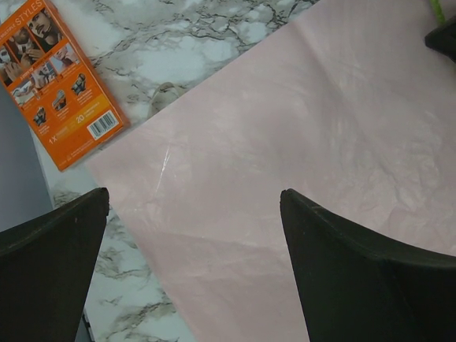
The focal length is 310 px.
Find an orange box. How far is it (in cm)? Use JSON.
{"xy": [33, 53], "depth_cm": 34.3}
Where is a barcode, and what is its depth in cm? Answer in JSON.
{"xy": [106, 121], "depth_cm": 34.0}
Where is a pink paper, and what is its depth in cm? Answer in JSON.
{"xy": [335, 111], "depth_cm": 32.2}
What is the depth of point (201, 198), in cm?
34.7
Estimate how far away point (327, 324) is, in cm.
9.5
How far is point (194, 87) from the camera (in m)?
0.326
